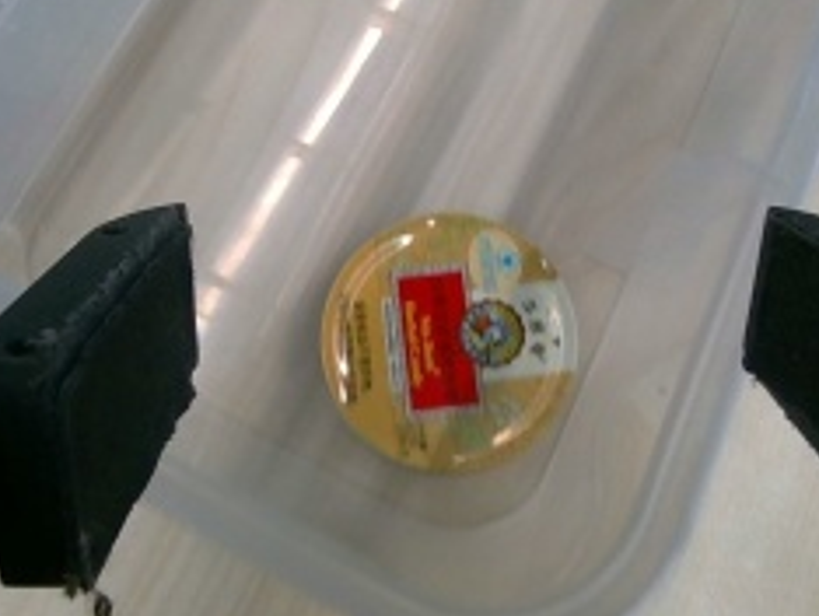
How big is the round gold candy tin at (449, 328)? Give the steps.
Physical size ≈ 6.8 cm
Edge pixels: (449, 215), (449, 470)
Apparent size = 470 − 215 = 255 px
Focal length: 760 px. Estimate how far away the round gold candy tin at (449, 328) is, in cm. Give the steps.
Depth = focal length × physical size ÷ apparent size = 760 × 6.8 ÷ 255 = 20.3 cm
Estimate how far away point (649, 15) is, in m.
0.262
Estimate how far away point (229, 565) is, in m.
0.216
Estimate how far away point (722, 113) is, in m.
0.252
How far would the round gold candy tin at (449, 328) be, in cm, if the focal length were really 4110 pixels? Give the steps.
Depth = focal length × physical size ÷ apparent size = 4110 × 6.8 ÷ 255 = 109.6 cm
